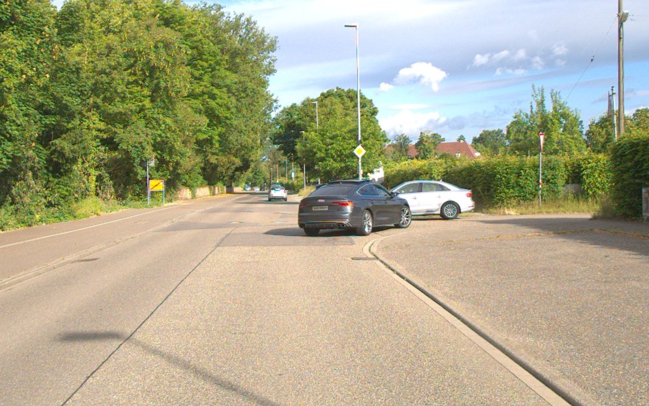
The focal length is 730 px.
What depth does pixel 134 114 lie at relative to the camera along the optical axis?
152 feet

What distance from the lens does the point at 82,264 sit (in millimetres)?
15690

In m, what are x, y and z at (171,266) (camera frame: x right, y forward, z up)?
(-2.87, 13.70, -1.15)

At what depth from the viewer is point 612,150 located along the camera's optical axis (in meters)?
20.2

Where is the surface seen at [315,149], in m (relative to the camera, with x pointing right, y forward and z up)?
(-0.61, 52.17, 3.59)

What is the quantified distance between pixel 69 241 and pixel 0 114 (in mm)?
3955

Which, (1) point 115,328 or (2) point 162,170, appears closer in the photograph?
(1) point 115,328

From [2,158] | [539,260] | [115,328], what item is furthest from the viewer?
[2,158]

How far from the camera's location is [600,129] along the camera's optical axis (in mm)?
41811

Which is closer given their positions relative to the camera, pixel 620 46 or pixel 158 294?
pixel 158 294

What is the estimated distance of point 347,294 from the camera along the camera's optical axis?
10.1 meters

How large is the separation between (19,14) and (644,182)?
778 inches

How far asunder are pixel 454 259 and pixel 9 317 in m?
7.87

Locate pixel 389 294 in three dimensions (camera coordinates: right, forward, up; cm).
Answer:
(89, 1019, -119)

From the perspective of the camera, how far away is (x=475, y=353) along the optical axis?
6.75 metres

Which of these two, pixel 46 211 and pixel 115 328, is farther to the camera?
pixel 46 211

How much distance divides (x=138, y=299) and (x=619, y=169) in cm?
1419

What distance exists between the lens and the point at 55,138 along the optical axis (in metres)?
31.4

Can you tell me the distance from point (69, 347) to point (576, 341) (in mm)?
4844

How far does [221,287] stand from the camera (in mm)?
10768

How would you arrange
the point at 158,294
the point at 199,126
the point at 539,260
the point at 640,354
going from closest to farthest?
the point at 640,354 → the point at 158,294 → the point at 539,260 → the point at 199,126

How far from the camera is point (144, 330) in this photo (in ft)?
25.5

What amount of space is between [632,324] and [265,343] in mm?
3684
